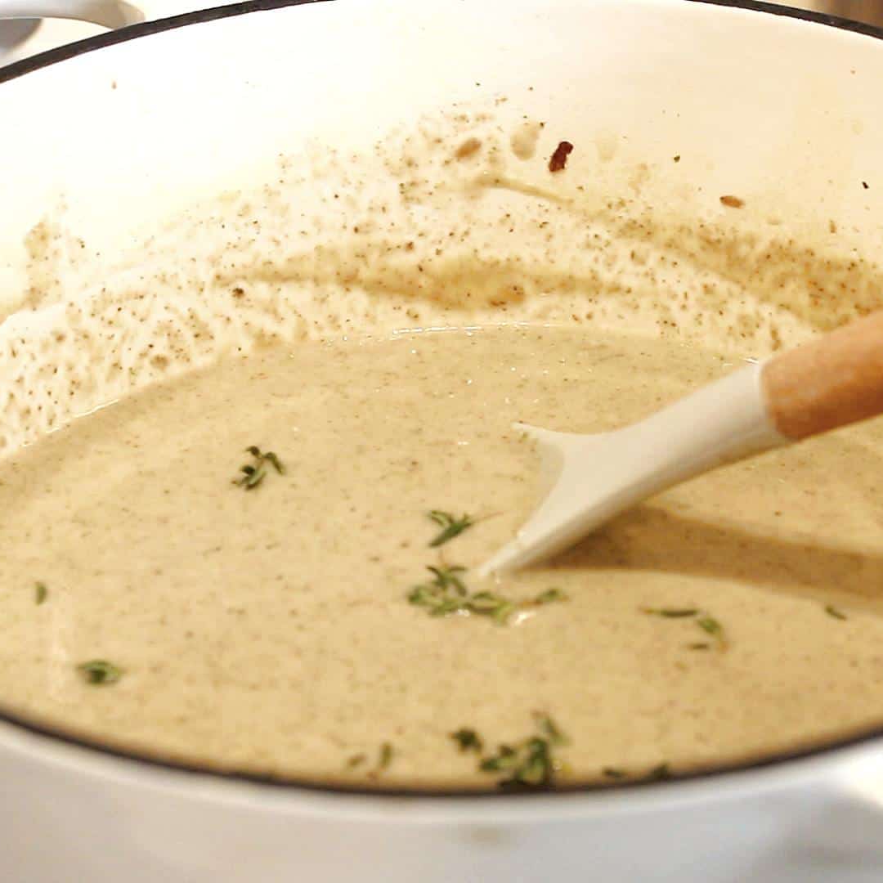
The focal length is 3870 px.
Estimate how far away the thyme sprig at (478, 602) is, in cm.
67.9
